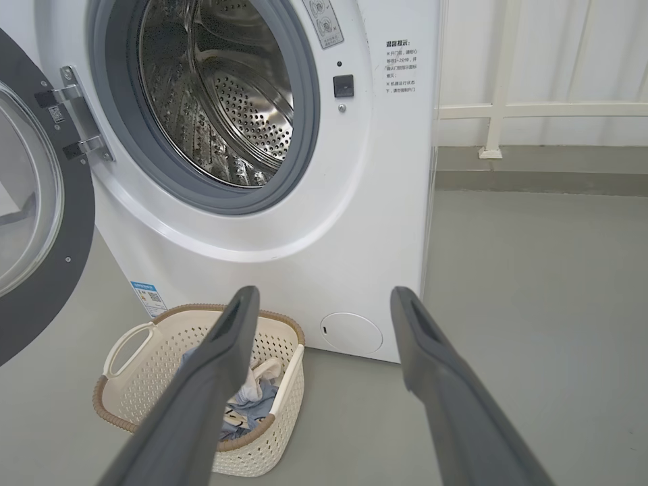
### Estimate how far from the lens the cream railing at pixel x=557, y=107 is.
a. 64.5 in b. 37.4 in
b

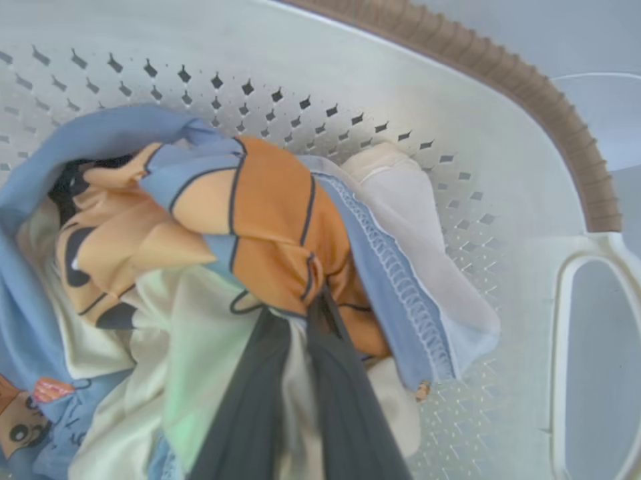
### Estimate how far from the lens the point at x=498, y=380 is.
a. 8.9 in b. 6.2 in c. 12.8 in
b

